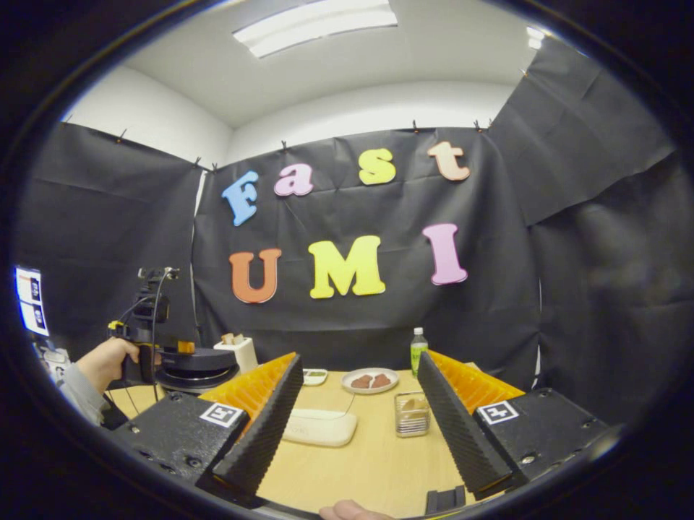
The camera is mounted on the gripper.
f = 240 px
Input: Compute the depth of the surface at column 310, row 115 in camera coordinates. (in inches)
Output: It's 73 in away.
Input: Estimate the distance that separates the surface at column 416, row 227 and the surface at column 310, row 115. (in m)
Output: approx 1.74 m
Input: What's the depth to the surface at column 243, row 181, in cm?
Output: About 129 cm from the camera.
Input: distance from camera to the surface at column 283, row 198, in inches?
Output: Roughly 49 in.
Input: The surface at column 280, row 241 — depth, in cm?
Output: Close to 120 cm.
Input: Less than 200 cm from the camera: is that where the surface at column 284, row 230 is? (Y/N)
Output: Y
